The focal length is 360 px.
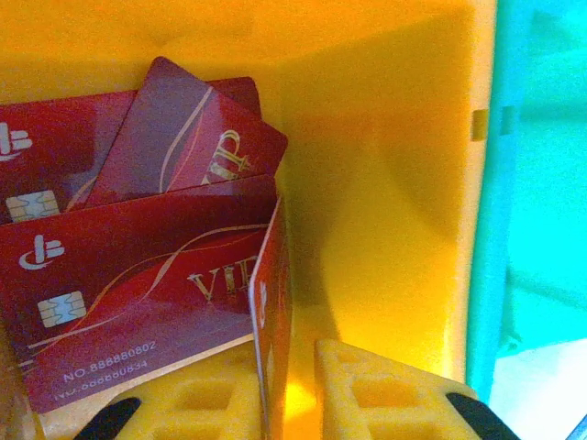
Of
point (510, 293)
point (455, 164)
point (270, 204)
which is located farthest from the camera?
point (510, 293)

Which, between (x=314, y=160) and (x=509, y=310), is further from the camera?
(x=509, y=310)

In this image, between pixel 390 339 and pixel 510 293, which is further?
pixel 510 293

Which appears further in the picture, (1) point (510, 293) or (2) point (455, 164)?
(1) point (510, 293)

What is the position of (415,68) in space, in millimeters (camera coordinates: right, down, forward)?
(31, -37, 88)

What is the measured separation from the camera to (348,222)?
11.9 cm

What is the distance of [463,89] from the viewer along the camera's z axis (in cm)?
8.2

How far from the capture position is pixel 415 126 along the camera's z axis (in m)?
0.092

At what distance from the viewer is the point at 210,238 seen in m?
0.124

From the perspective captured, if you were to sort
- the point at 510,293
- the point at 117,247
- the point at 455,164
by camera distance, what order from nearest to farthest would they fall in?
the point at 455,164, the point at 117,247, the point at 510,293

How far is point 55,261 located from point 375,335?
0.329 feet

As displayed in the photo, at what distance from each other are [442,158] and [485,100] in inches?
0.63

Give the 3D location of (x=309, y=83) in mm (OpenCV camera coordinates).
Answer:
(7, -46, 120)

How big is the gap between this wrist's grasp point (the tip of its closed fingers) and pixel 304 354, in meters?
0.067

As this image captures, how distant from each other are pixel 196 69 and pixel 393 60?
0.062m

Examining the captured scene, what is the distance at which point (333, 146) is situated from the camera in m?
0.117

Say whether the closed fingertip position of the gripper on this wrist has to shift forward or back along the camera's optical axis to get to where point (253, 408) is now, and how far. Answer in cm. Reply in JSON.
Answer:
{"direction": "back", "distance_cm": 3.1}

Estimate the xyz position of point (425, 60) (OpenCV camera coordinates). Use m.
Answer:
(0.033, -0.038, 0.085)

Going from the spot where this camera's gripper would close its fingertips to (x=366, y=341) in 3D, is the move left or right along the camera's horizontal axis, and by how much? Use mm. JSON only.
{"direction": "right", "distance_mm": 26}

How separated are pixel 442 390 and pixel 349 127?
0.246 feet

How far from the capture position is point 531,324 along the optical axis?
7.72 inches

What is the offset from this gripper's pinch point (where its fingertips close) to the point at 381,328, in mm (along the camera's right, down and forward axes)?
(30, 0, 25)

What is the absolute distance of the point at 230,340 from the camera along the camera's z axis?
0.454 ft

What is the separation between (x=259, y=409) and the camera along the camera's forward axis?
0.215 feet

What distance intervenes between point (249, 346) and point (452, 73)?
0.079 metres

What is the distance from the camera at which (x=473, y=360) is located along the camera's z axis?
0.105m

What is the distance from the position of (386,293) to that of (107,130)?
3.82 inches
